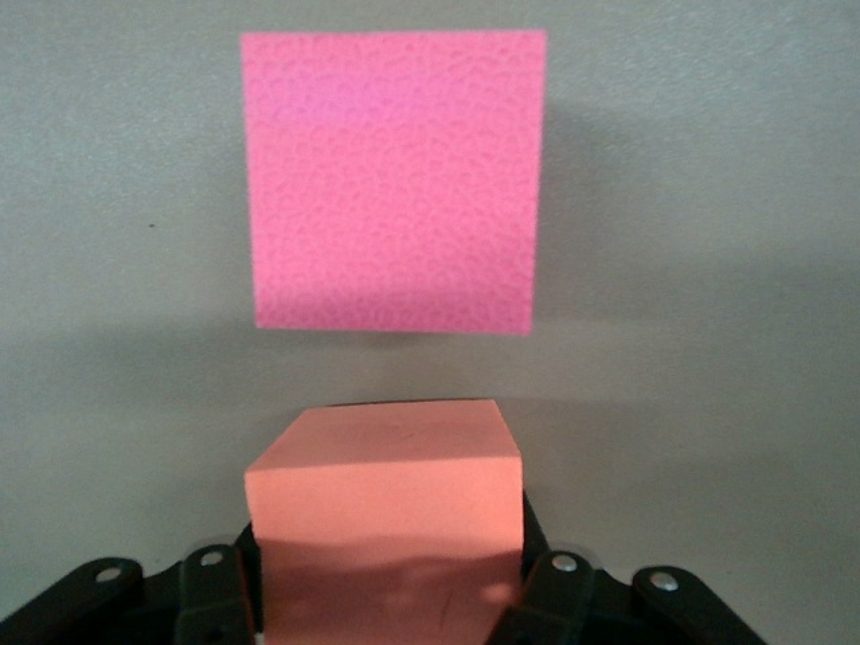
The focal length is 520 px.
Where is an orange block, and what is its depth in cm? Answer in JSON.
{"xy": [386, 504], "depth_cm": 11.7}
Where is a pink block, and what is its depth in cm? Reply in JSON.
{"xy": [395, 141], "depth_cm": 10.1}
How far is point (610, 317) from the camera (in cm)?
16.4
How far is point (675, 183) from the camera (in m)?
0.15
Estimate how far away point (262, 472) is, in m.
0.12
